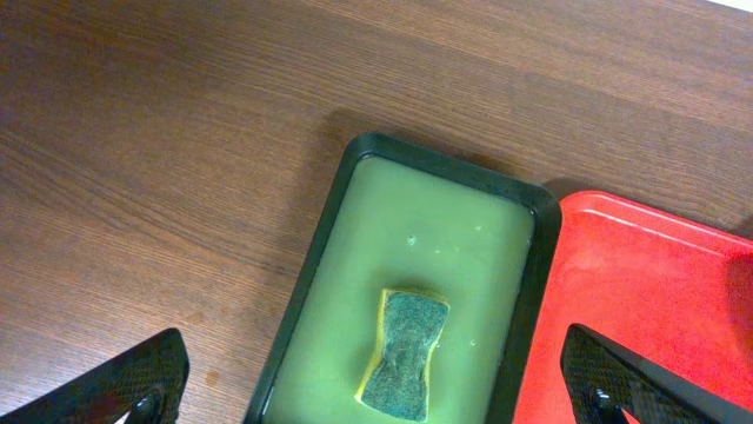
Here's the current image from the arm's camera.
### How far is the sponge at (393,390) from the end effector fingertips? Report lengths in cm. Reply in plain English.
I'd put it at 22.4 cm.

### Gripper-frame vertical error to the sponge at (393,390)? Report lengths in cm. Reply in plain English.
It's 18.0 cm down in the gripper's frame.

